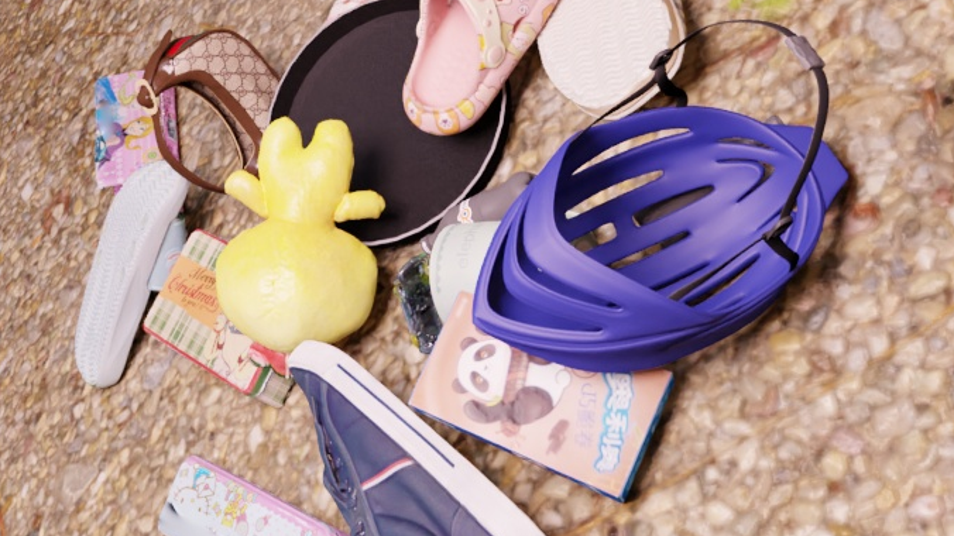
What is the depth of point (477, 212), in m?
0.990
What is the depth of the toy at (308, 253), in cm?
104.1
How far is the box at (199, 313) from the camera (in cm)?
117.2
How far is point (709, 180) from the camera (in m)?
0.860
